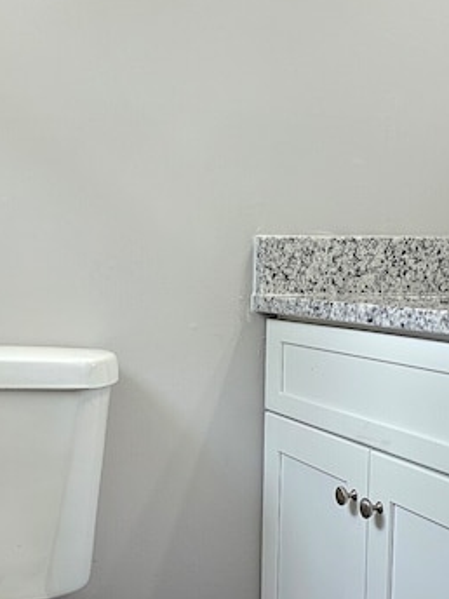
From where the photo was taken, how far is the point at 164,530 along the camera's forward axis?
1719 mm

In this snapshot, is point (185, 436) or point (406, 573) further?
point (185, 436)

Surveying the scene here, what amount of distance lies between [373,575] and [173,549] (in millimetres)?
432

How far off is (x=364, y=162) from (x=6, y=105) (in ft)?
2.10

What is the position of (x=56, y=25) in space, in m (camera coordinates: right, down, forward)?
(-0.27, -0.43, 1.62)

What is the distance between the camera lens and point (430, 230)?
1889 mm

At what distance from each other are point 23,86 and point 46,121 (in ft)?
0.21

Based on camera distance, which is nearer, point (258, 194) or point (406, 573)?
point (406, 573)

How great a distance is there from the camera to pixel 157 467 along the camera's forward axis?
1.71m

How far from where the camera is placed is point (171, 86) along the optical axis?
5.58 feet

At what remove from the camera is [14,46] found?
5.25ft

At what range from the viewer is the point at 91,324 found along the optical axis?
1.66m

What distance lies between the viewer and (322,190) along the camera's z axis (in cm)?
181

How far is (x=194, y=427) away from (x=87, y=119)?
0.54 m

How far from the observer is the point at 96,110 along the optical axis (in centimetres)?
165

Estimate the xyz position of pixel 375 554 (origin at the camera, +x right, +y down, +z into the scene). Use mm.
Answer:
(210, 358, 1414)

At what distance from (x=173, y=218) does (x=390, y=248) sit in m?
0.40

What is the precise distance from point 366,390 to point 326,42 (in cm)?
67

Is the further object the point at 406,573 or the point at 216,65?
the point at 216,65

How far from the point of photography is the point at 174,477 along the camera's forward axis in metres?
1.72

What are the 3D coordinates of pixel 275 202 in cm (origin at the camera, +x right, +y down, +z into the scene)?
(9, -16, 178)
